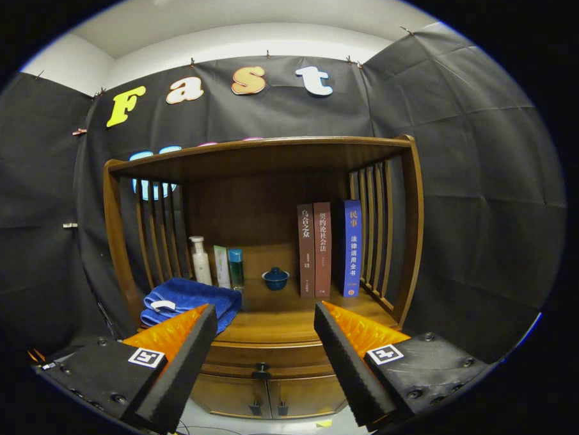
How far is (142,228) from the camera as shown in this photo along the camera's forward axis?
1.264 feet

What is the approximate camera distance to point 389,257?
401 millimetres

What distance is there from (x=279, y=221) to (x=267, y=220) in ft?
0.13

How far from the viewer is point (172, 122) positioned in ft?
3.06

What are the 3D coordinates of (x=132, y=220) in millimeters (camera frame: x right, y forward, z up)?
(-839, 902, -11)

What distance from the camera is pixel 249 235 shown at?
657 millimetres

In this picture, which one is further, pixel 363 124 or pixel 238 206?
pixel 363 124

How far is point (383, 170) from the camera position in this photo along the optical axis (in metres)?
0.42

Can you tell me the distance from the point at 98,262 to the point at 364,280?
150.1 cm

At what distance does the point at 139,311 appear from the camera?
31.4 cm

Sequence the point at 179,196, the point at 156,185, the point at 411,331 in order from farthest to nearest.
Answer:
the point at 411,331
the point at 179,196
the point at 156,185

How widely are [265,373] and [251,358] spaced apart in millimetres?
48

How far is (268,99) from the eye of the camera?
97.0cm

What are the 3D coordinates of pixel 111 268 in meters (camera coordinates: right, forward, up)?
(-1.123, 0.939, -0.375)

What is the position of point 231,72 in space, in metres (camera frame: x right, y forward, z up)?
(-0.310, 0.933, 1.014)

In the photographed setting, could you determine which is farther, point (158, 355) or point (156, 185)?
point (156, 185)

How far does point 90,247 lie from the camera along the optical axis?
0.88m

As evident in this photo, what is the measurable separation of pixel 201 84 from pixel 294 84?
1.815 ft

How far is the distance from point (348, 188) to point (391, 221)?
0.26 m

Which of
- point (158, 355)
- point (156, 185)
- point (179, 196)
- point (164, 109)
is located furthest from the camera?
point (164, 109)

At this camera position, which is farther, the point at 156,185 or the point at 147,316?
the point at 156,185

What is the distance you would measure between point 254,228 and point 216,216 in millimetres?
134

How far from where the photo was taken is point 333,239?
569 millimetres
